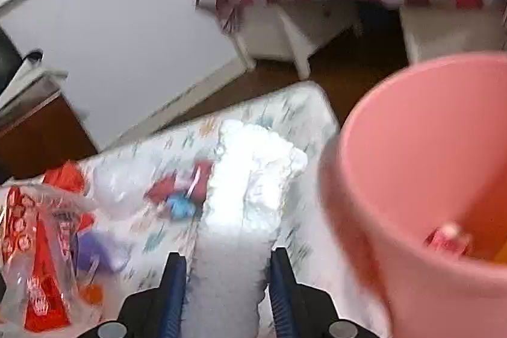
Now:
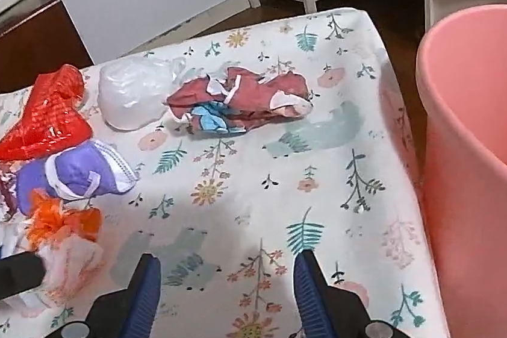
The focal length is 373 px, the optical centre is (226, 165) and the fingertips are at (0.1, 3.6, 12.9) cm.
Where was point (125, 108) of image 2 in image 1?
[116, 202]
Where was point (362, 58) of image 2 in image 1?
[308, 135]
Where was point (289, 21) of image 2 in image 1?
[251, 104]
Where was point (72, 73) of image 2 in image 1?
[73, 170]
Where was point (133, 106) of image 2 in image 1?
[123, 199]
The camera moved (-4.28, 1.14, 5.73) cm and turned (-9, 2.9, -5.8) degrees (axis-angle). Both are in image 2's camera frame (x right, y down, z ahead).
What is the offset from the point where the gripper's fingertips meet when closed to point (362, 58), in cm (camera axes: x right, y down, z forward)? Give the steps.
Match in image 1: (308, 135)
Lens distortion: too large to triangulate
Depth ≈ 26.2 cm
Right of the camera ≈ 10.3 cm
Down from the camera ≈ -8.2 cm
From the fingertips = (right, down, depth) - fingertips = (10.3, -8.2, 26.2) - (0.1, 3.6, 12.9) = (10.2, -11.8, 13.3) cm
Would closing now pinch that exact spot? no
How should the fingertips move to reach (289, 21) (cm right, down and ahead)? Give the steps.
Match in image 1: (251, 104)
Lens distortion: too large to triangulate
Depth ≈ 32.1 cm
Right of the camera ≈ 5.8 cm
Down from the camera ≈ -13.2 cm
From the fingertips = (right, down, depth) - fingertips = (5.8, -13.2, 32.1) - (0.1, 3.6, 12.9) = (5.7, -16.8, 19.2) cm
Would closing now pinch that exact spot? no
